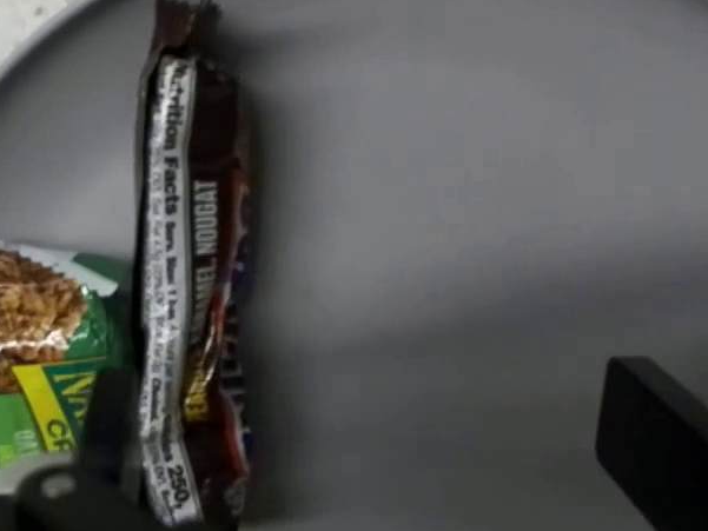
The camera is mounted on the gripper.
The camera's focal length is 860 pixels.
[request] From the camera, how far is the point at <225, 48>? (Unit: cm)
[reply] ~20.9 centimetres.
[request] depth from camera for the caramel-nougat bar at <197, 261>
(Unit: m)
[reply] ~0.192 metres.
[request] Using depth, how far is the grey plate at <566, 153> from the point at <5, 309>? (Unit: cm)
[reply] ~14.0 centimetres.
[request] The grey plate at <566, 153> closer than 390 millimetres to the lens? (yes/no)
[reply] Yes.
